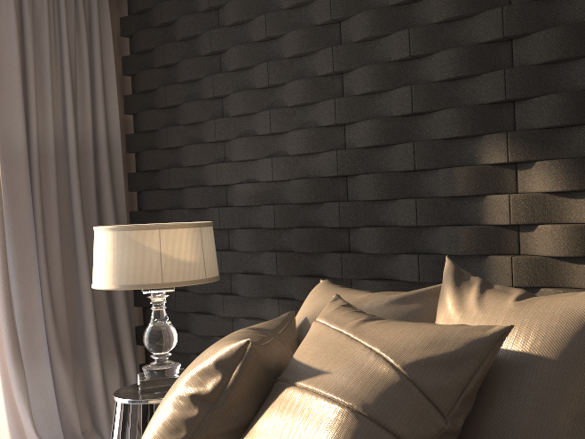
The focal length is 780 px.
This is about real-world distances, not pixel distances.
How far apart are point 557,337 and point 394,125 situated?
134cm

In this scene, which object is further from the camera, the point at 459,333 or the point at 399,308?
the point at 399,308

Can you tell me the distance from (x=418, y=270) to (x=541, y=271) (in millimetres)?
501

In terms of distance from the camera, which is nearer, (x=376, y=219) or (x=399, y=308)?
(x=399, y=308)

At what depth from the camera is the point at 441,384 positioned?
159 centimetres

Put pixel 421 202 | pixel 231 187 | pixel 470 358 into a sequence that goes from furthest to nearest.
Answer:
1. pixel 231 187
2. pixel 421 202
3. pixel 470 358

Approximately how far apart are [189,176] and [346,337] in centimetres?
225

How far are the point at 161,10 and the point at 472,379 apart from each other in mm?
2882

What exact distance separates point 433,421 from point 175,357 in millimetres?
2631

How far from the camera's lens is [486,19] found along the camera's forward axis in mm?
2472

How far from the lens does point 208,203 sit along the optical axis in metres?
3.75

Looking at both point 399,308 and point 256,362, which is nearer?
point 256,362

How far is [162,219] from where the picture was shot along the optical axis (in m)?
4.07

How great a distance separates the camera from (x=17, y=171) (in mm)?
3932

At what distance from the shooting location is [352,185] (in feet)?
9.93

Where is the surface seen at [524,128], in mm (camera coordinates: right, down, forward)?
(731, -291, 2404)

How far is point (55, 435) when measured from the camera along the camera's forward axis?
393 cm

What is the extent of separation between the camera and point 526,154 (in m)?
2.37

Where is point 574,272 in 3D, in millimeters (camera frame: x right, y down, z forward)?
(854, 162, 2279)

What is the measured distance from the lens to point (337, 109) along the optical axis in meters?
3.02

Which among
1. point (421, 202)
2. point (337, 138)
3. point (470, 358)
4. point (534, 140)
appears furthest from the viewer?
point (337, 138)

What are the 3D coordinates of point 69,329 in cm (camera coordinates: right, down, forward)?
(-108, 55, 415)

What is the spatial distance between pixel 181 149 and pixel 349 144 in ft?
3.79
